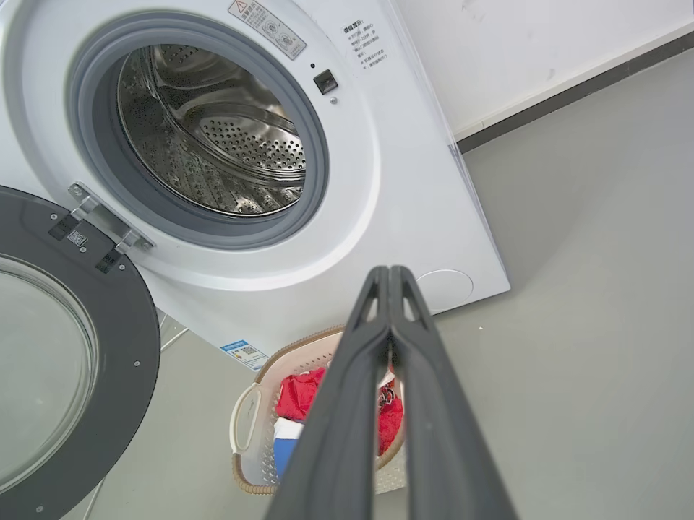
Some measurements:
Please estimate how far the door seen at (19, 340) lies from the surface at (268, 261).
Answer:
The distance is about 334 mm.
Please estimate how far the surface at (535, 139) lies from the surface at (256, 442).
Answer:
The distance is about 975 mm.
Please estimate how far the surface at (641, 386) lies from the surface at (272, 113).
Answer:
The distance is about 861 mm.
